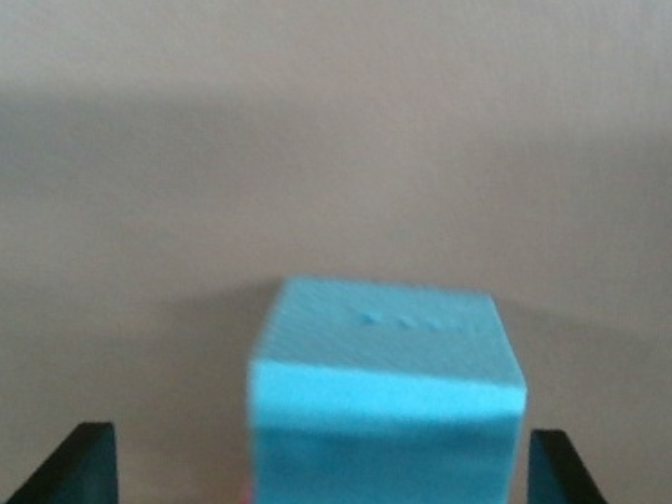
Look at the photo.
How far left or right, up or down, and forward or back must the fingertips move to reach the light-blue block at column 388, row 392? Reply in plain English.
The hand-frame displacement from the fingertips to the light-blue block is 0.015 metres to the right, 0.022 metres up and 0.012 metres back.
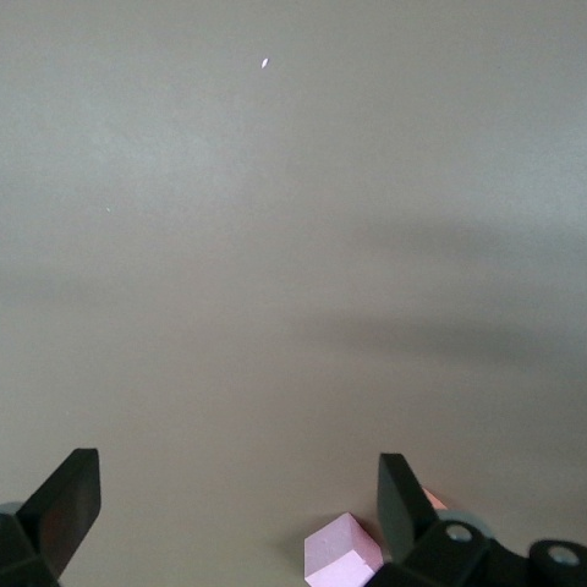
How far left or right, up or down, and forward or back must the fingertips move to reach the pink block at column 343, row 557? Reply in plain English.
The hand-frame displacement from the fingertips to the pink block at column 343, row 557 is 0.085 metres to the right, 0.226 metres down and 0.294 metres forward.
